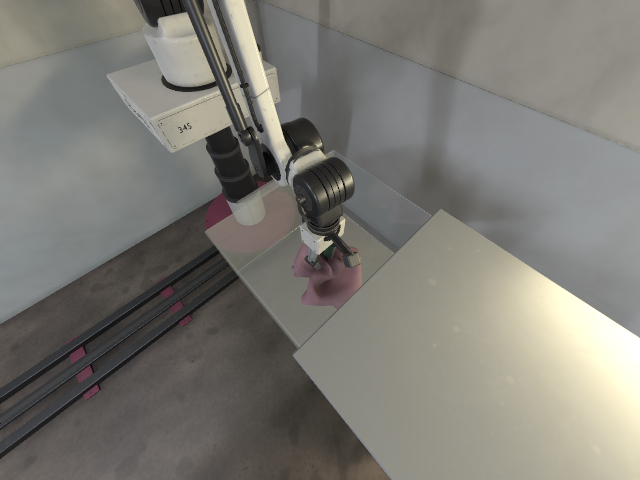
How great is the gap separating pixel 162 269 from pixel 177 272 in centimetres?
13.0

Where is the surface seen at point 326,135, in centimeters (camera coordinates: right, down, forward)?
(3.6, -58.3, 130.8)

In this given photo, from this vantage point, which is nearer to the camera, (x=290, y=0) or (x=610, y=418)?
(x=610, y=418)

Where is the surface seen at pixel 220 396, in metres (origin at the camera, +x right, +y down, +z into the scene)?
(-0.441, 0.694, 1.041)

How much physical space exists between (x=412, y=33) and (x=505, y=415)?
37.83 inches

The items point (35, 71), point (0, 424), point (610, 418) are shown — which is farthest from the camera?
point (0, 424)

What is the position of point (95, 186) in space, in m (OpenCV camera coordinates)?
(-1.065, -0.254, 1.112)

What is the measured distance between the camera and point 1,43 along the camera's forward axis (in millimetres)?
717

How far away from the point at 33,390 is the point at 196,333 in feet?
2.319

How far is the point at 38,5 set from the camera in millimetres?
720

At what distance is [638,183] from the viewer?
1.845 ft

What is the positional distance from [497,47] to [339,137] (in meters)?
0.728

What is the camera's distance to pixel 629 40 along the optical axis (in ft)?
1.517

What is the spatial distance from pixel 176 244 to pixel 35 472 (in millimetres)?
1050

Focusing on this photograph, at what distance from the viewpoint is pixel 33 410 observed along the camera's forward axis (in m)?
1.014

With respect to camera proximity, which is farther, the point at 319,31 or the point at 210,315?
the point at 210,315

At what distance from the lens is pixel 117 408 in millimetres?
1018

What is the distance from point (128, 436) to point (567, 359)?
1.456m

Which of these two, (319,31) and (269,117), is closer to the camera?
(269,117)

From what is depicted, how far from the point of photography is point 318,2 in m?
0.887

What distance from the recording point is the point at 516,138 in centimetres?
68.5

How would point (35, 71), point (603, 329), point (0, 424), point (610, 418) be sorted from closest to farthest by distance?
1. point (610, 418)
2. point (603, 329)
3. point (35, 71)
4. point (0, 424)

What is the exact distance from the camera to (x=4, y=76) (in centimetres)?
75.5
